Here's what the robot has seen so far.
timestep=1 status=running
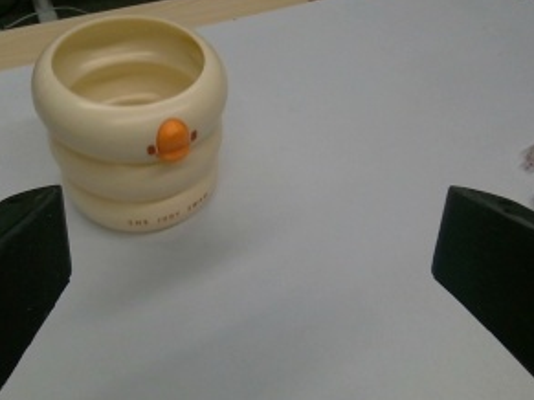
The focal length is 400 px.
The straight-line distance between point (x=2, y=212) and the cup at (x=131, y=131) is 11.2 centimetres.
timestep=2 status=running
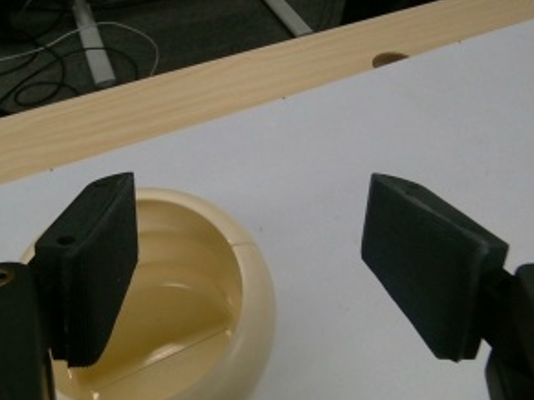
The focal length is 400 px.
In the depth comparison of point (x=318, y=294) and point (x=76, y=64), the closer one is point (x=318, y=294).
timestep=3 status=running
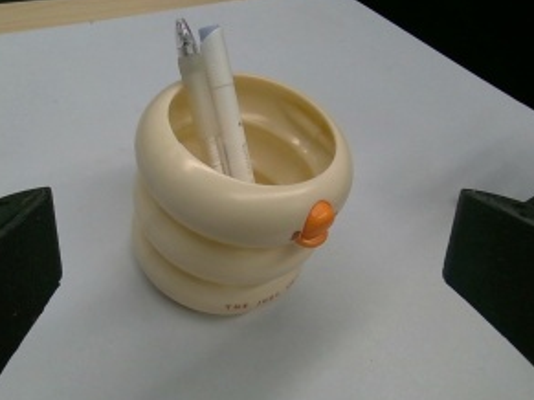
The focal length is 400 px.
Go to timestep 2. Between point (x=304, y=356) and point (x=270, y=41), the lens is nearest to point (x=304, y=356).
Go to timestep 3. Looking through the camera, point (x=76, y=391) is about 17.5 centimetres away.
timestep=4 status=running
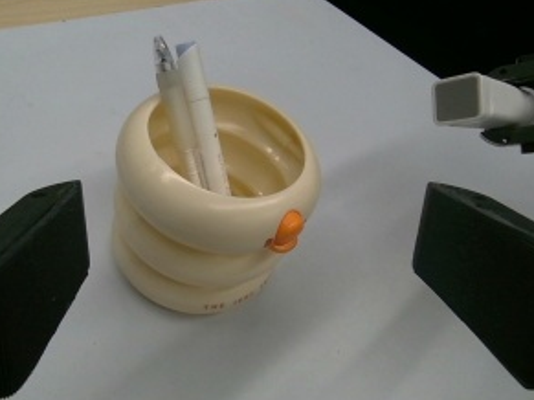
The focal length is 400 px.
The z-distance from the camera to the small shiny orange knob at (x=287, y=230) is 17.7 centimetres.
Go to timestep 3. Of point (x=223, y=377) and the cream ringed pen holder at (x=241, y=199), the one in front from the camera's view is the cream ringed pen holder at (x=241, y=199).
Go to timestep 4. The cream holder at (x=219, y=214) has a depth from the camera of 16.5 centimetres.
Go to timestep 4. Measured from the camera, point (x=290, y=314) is 25.4 centimetres away.
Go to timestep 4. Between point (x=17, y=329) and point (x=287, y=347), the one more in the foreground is point (x=17, y=329).
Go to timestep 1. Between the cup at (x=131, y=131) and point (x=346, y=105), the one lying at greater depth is point (x=346, y=105).
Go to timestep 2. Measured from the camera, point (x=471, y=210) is 29.7 centimetres away.
